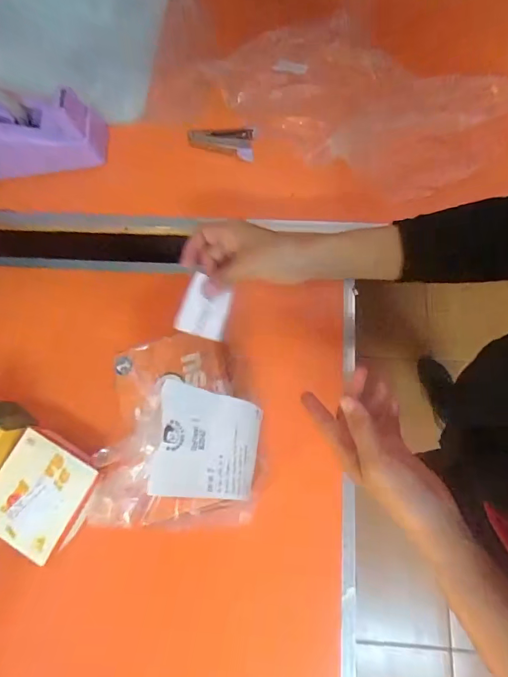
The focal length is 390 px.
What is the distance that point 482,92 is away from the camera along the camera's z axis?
1.236 feet

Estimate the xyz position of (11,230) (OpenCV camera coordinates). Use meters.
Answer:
(-0.327, -0.150, 0.540)

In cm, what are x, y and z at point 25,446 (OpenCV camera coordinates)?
(-26.9, 12.4, 50.0)

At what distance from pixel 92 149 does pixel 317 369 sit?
0.45m

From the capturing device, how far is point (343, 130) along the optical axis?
1.477 ft

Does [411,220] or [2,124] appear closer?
[411,220]

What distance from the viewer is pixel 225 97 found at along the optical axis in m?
0.50

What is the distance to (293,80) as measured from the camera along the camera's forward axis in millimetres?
498

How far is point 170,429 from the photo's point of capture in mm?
294

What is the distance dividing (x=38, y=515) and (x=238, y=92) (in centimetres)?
57.3

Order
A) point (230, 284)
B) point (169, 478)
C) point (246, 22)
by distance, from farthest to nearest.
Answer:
point (246, 22) > point (230, 284) > point (169, 478)

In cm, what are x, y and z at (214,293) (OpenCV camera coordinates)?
(-3.6, -4.4, 36.4)

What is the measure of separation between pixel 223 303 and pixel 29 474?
32.6 centimetres

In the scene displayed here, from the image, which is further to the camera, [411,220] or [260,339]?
[260,339]

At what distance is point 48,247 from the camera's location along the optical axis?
0.58 metres

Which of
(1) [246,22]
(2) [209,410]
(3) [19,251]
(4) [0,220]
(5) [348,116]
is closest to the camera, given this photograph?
(2) [209,410]

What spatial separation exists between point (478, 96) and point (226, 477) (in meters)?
0.46

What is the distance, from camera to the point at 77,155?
487mm

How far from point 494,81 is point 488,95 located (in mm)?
18

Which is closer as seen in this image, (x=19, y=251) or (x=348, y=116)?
(x=348, y=116)

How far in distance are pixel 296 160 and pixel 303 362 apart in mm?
312

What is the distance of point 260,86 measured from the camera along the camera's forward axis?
49.3cm

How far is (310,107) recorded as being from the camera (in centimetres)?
47.8
